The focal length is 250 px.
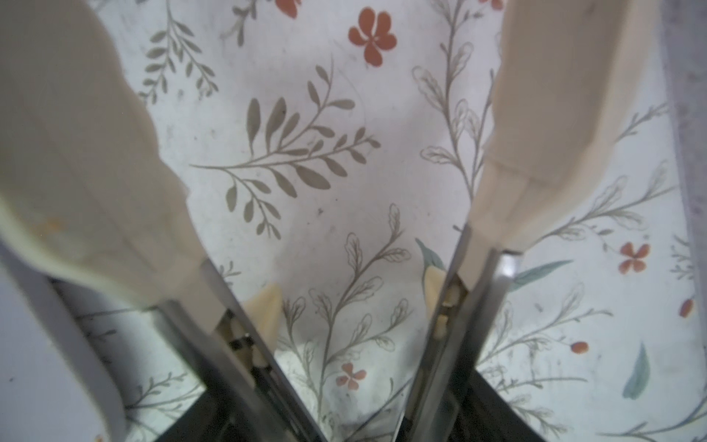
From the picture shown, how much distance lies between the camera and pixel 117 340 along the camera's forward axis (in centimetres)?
9.7

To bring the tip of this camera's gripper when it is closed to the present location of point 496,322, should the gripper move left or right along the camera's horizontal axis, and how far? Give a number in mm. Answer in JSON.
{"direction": "right", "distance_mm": 63}

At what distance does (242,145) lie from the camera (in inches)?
3.56

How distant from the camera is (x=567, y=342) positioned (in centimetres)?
10.9

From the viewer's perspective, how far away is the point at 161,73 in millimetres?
86

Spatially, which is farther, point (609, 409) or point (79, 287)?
point (609, 409)

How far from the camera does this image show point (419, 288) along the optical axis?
0.333ft

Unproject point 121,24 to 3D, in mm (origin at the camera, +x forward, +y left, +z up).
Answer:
(83, 77, 60)

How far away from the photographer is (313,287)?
3.90 inches

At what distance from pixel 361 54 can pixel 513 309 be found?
4.47 inches

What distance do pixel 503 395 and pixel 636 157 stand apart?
108 mm

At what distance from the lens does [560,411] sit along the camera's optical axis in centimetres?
11.3

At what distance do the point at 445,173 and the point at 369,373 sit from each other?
84 millimetres

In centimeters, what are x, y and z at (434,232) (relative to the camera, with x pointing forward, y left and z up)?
(9.9, -3.3, -0.6)

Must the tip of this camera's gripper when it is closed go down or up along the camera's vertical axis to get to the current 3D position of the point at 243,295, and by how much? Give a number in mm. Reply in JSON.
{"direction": "up", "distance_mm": 21}

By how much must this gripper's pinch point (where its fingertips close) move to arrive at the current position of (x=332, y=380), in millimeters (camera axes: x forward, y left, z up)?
(11, 7, -15)

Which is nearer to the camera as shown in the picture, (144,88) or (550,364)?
(144,88)

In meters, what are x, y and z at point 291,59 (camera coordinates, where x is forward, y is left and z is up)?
(0.087, 0.021, 0.052)

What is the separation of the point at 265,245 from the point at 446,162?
2.98 inches

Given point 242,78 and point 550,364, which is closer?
point 242,78

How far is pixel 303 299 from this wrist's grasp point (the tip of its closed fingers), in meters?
0.027

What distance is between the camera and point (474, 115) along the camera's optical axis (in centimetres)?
9.3

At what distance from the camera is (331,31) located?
8.7cm

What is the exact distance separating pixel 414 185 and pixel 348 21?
59 millimetres

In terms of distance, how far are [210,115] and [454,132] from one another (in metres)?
0.090
